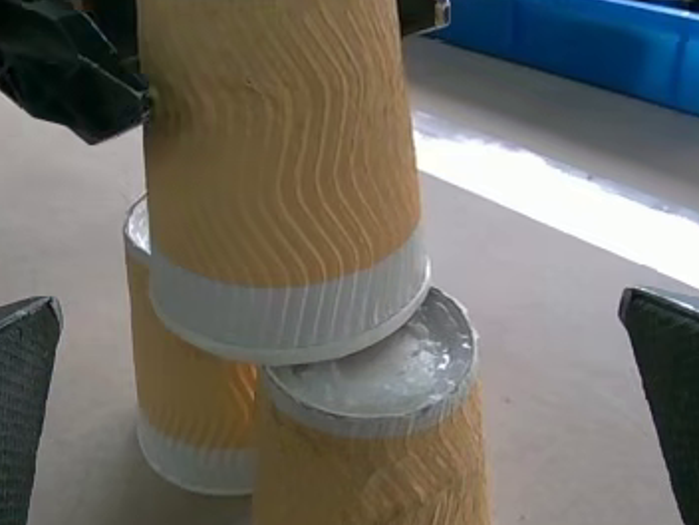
point (545, 444) distance to camera: 27.2 centimeters
pixel of the top cup: (280, 132)
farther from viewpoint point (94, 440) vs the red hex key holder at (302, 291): no red hex key holder visible
estimated depth of point (241, 96): 15.6 centimeters
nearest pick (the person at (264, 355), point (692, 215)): not in the image
